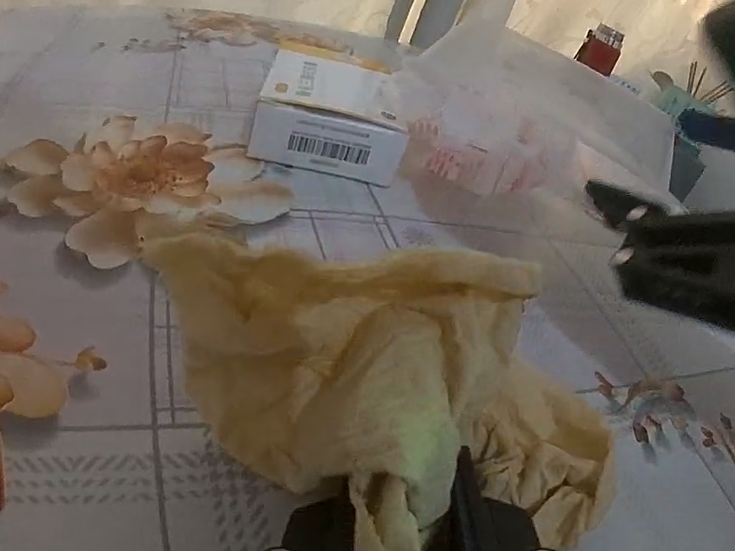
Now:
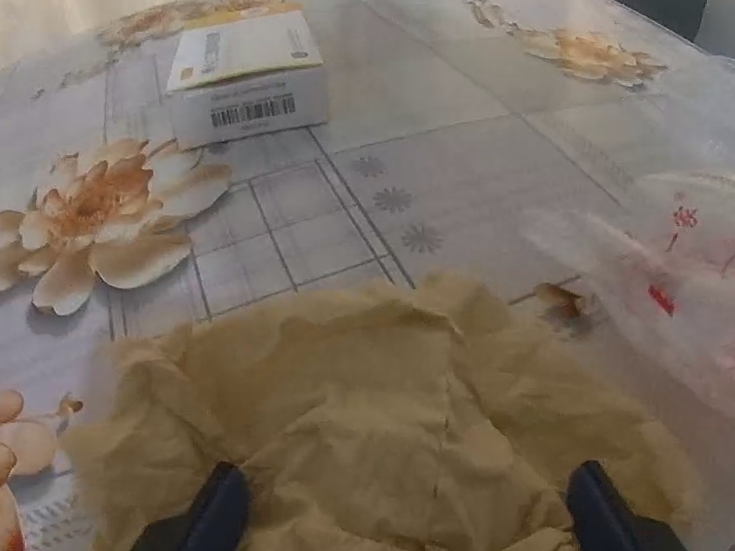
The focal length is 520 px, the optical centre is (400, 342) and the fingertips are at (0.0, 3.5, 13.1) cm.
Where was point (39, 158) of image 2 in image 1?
[91, 107]
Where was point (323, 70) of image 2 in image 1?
[403, 137]
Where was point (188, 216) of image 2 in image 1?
[246, 221]
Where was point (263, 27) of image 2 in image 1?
[357, 75]
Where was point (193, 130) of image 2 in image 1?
[269, 142]
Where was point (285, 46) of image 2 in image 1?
[375, 102]
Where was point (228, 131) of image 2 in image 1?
[298, 157]
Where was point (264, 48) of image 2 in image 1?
[355, 95]
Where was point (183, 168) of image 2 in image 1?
[245, 175]
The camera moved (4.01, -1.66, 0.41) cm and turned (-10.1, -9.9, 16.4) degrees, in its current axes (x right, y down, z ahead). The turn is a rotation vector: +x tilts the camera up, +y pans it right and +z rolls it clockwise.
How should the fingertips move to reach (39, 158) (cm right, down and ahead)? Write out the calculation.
In image 1: (91, 107)
Lens distortion: too large to triangulate
Depth by eye ≈ 22.2 cm
Right of the camera ≈ -19.9 cm
Down from the camera ≈ -10.1 cm
From the fingertips = (right, down, depth) - fingertips = (-19.9, -10.1, 22.2) - (0.0, 3.5, 13.1) = (-19.9, -13.6, 9.1) cm
Between the fingers? no
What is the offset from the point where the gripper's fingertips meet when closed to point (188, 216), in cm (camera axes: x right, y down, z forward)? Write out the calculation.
In image 1: (246, 221)
Lens distortion: too large to triangulate
Depth by eye ≈ 18.7 cm
Right of the camera ≈ -8.3 cm
Down from the camera ≈ -4.9 cm
From the fingertips = (right, down, depth) - fingertips = (-8.3, -4.9, 18.7) - (0.0, 3.5, 13.1) = (-8.3, -8.4, 5.6) cm
Between the fingers? no
